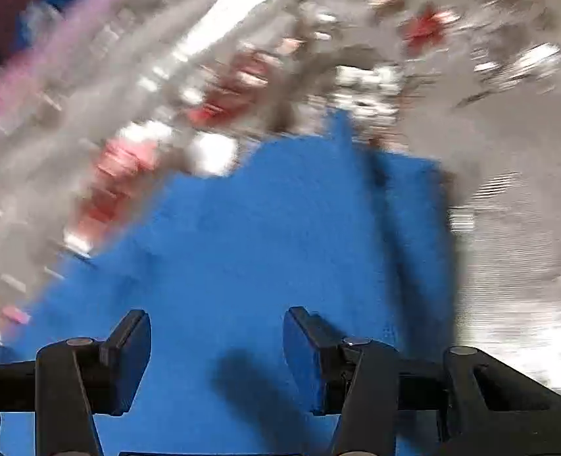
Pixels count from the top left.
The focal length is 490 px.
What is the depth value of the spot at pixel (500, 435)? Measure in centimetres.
Approx. 6.1 centimetres
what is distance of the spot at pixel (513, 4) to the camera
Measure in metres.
Approx. 0.214 metres
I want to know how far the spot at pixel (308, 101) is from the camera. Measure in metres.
Approx. 0.281 metres
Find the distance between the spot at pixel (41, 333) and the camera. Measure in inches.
Approx. 12.5 inches
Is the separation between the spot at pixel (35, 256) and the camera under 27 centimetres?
No
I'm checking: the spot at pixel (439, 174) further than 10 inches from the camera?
No
